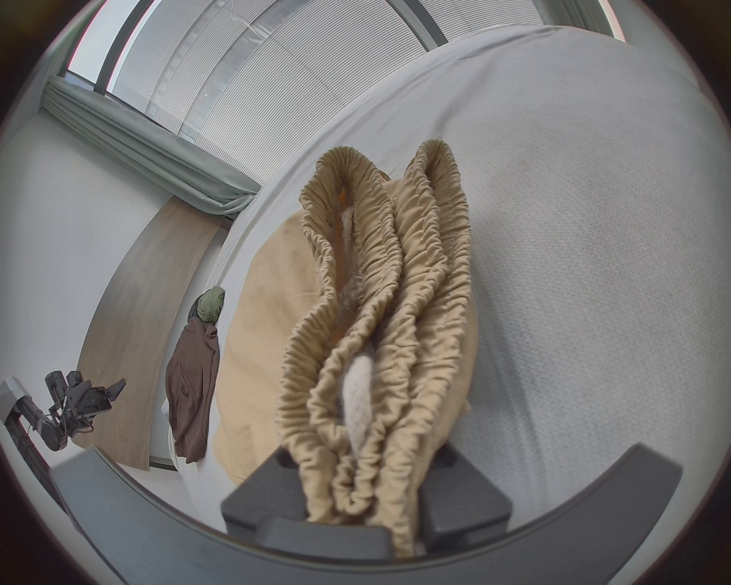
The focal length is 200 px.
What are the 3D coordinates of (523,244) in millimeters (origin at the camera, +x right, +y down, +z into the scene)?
(74, -23, 76)

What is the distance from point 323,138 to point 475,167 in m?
0.559

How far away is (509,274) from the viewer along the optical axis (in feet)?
0.252

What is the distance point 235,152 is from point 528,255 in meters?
1.490

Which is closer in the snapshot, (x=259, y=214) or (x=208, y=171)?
(x=259, y=214)

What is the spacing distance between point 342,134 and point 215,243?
1.160 metres

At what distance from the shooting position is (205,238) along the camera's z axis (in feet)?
3.222

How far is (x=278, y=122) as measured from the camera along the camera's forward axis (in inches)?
32.84

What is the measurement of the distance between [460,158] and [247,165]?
1409mm

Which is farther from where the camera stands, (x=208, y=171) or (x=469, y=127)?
(x=208, y=171)

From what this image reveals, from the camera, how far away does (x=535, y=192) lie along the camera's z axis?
78 mm

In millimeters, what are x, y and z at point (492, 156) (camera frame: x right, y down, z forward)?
(86, -92, 103)

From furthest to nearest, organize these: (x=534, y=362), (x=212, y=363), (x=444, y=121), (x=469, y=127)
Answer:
(x=212, y=363)
(x=444, y=121)
(x=469, y=127)
(x=534, y=362)

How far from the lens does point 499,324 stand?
0.239 feet

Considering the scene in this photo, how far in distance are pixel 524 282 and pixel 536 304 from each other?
0.011m

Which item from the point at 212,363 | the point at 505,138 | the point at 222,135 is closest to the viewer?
the point at 505,138

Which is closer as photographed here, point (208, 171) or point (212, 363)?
point (212, 363)

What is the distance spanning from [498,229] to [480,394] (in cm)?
7.9

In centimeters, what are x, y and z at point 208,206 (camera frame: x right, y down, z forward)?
(-97.7, -53.4, 96.7)

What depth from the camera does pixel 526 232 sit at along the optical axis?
0.251 ft

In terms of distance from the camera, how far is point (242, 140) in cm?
87.6

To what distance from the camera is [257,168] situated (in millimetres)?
1043

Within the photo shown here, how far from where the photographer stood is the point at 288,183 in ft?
1.553
